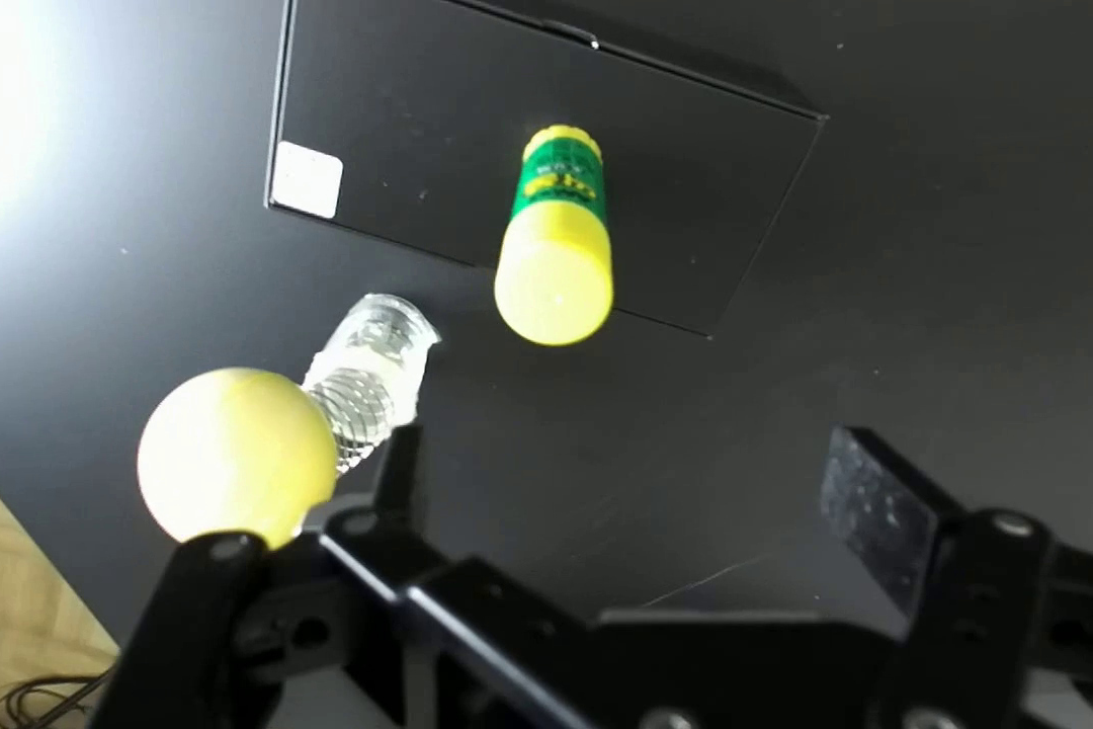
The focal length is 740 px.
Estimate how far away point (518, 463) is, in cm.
47.1
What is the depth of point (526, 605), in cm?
8.9
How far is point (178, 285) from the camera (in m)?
0.42
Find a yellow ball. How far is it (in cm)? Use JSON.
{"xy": [239, 443], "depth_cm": 26.8}
